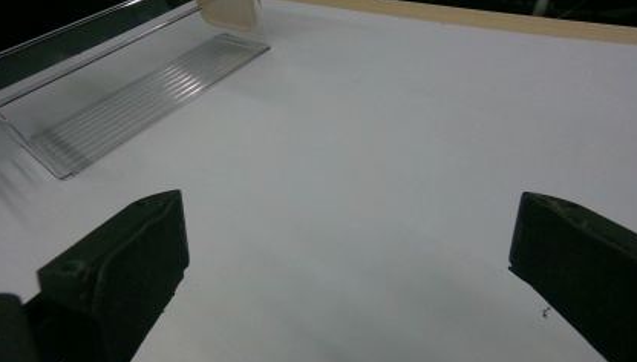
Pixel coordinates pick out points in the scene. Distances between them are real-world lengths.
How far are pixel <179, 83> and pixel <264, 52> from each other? Around 9.8 centimetres, point to point.
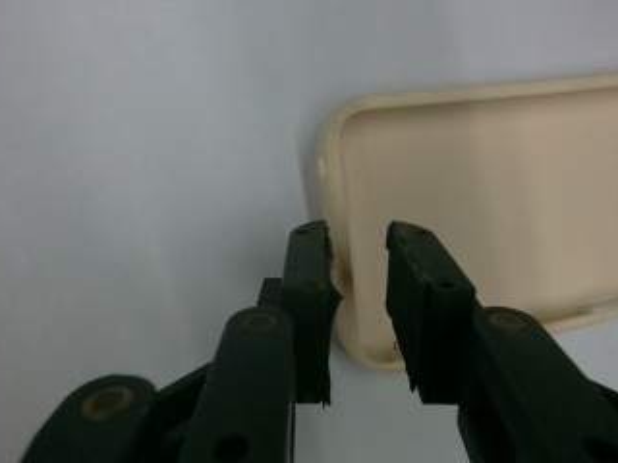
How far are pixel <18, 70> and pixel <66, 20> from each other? Around 1.7 centimetres, point to point.
